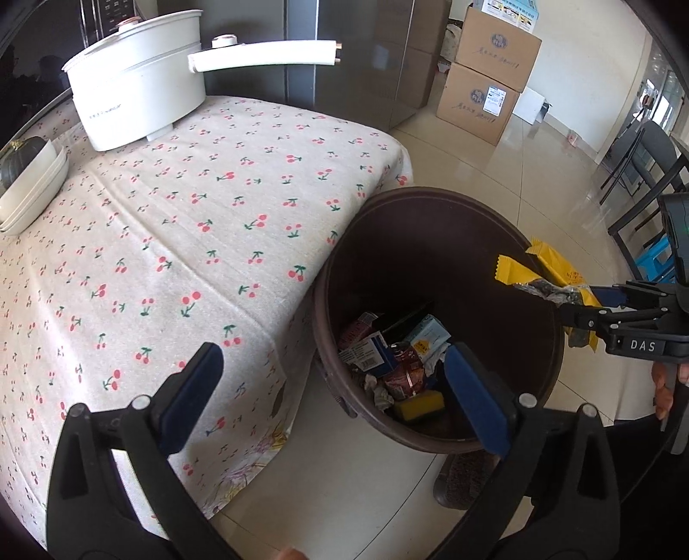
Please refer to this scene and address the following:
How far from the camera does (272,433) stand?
0.24 meters

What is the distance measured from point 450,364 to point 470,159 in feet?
3.26

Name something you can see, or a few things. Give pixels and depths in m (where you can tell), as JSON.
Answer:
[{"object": "cherry-print cloth", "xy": [172, 224], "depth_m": 0.186}, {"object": "round dark brown trash bin", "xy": [435, 216], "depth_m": 0.286}, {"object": "yellow sponge", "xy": [420, 406], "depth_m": 0.315}, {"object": "dark chair", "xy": [646, 172]}, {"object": "white electric pot", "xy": [138, 95], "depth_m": 0.212}]

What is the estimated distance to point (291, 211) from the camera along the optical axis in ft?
0.65

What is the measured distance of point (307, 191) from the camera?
0.21 meters

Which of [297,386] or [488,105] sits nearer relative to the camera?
[297,386]

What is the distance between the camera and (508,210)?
0.71 meters

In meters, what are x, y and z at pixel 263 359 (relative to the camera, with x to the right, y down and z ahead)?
(-0.043, 0.054, 0.154)

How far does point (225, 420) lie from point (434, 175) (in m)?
0.82

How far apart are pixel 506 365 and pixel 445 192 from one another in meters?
0.23

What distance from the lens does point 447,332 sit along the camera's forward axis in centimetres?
39.7

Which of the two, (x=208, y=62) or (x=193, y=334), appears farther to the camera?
(x=208, y=62)

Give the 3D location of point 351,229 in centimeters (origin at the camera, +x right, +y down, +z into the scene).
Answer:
(1.6, -3.6, 22.8)

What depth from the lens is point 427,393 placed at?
1.106 feet

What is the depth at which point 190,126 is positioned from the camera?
0.29m

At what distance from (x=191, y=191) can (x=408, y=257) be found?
10.57 inches

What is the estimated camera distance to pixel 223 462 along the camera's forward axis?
6.46 inches
